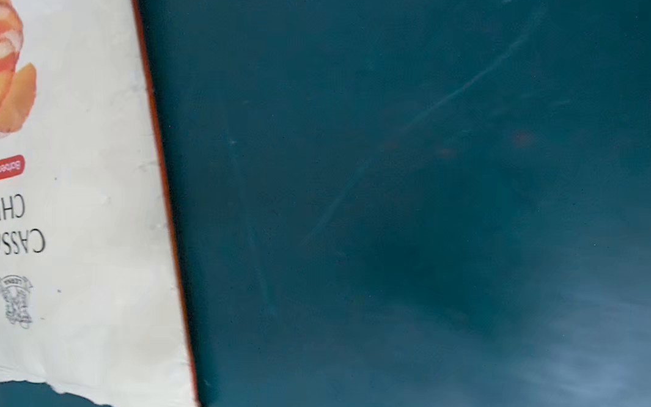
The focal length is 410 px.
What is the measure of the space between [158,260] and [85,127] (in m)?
0.061

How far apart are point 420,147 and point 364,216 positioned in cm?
2.5

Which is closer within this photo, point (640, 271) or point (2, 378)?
point (640, 271)

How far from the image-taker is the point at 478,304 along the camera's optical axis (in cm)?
13.2

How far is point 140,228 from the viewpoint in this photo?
0.158 metres

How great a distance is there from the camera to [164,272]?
15.8 cm

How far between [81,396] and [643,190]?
0.778 feet

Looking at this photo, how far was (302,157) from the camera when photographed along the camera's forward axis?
0.142m

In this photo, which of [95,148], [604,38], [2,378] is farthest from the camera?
[2,378]

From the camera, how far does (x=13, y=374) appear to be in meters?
0.200

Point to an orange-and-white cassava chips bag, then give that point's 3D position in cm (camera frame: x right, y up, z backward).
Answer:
[48,193], at (-12.5, 0.5, -16.3)

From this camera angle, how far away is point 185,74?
0.152 metres

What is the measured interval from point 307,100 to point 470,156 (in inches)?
1.98

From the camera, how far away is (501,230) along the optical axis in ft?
0.420

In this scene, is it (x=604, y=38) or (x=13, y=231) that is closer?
(x=604, y=38)

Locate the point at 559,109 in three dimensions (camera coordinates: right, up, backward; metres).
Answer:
(0.055, 0.021, -0.122)

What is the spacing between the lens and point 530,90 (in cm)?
12.3

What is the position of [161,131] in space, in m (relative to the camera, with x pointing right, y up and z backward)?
(-0.067, 0.028, -0.158)
